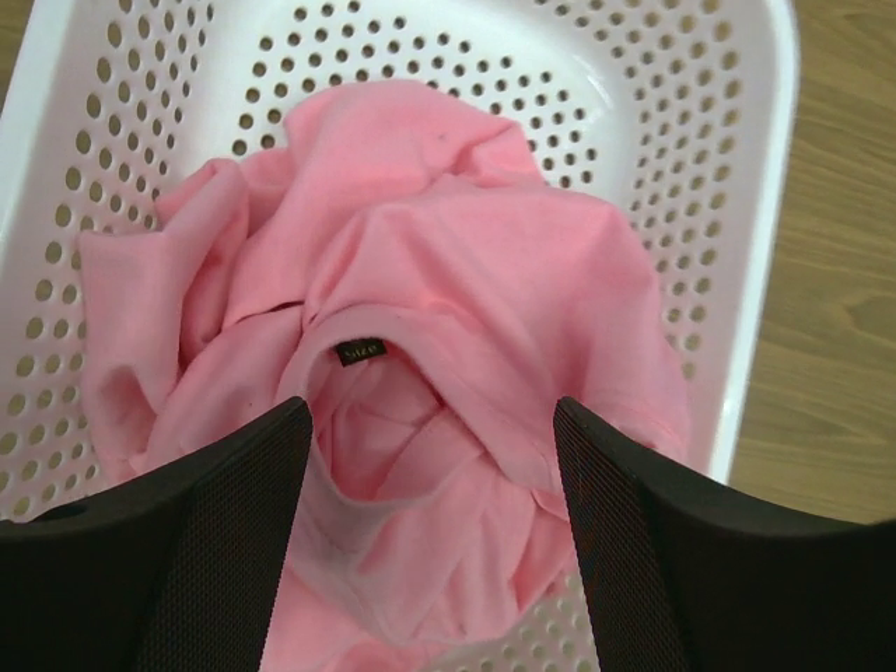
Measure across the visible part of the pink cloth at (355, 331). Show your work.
Real span: about 21.9 cm
Endpoints: (250, 158), (525, 608)
Apparent span = sqrt((525 - 250)^2 + (608 - 158)^2) = 527 px
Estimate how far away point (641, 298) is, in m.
0.207
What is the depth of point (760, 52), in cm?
20.7
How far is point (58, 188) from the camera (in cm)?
15.5
